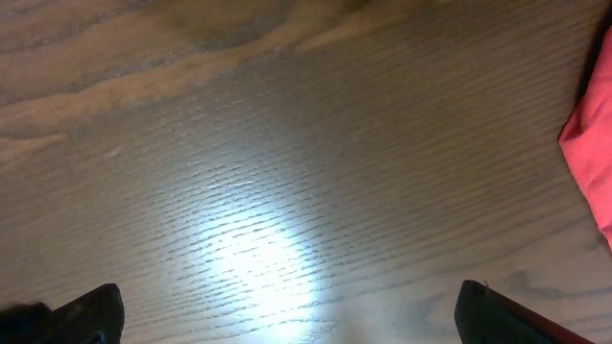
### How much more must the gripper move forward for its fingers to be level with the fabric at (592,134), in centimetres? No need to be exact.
Close to 12 cm.

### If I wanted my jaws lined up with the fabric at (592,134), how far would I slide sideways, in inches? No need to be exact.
7 in right, roughly.

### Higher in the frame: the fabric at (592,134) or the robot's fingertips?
In the frame, the fabric at (592,134) appears higher than the robot's fingertips.

